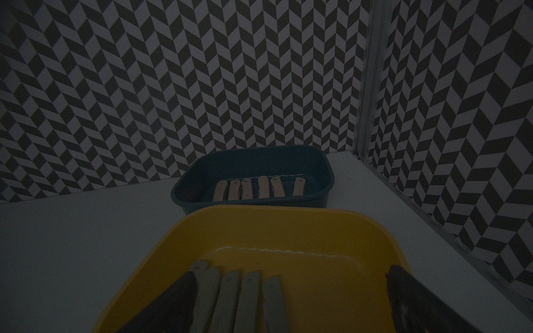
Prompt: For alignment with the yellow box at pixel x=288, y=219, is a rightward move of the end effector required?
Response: Yes

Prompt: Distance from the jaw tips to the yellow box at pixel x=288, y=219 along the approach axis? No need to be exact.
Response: 11 cm

